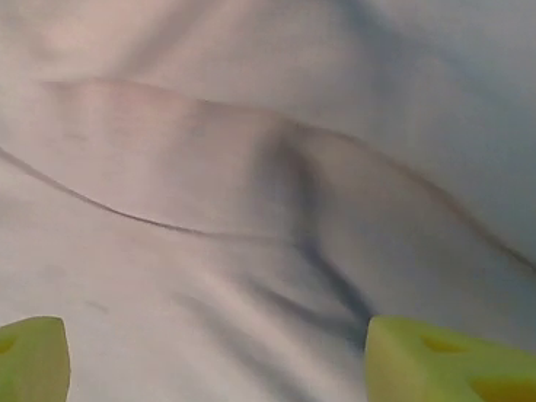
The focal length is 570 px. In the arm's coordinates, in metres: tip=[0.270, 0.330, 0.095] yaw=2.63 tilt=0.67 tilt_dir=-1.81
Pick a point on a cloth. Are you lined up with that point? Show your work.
Cloth: pixel (210, 70)
Where the gripper would land if it went straight down: (270, 296)
Gap right in the image ≈ -0.018 m
Gap up in the image ≈ 0.070 m
Image right, in the arm's axes = (cos(yaw), sin(yaw)) = (cos(2.63), sin(2.63)) = (-0.872, 0.490)
Image up, in the arm's axes = (-sin(yaw), cos(yaw)) = (-0.490, -0.872)
Move = gap right × image right + gap up × image up = -0.018 × (-0.872, 0.490) + 0.070 × (-0.490, -0.872) = (-0.019, -0.070) m
New position = tip + move = (0.270, 0.330) + (-0.019, -0.070) = (0.251, 0.260) m
Length of the move = √((-0.019)² + (-0.070)²) = 0.073 m
Lined up (within 0.02 m)? 0.073 ≥ 0.02, so no
